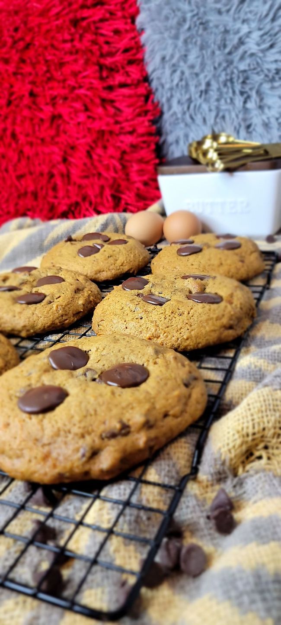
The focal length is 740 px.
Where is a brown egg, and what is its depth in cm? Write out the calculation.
Location: (181, 226)
Edge pixels: (163, 231), (199, 220)
Span in the image = √((199 - 163)² + (231 - 220)²) = 38 px
True span ≈ 4.5 cm
Depth = focal length · true span / span in the image = 740 · 4.5 / 38 = 87.6 cm
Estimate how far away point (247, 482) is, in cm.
50.7
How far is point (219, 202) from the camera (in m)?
0.908
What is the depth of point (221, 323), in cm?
62.3
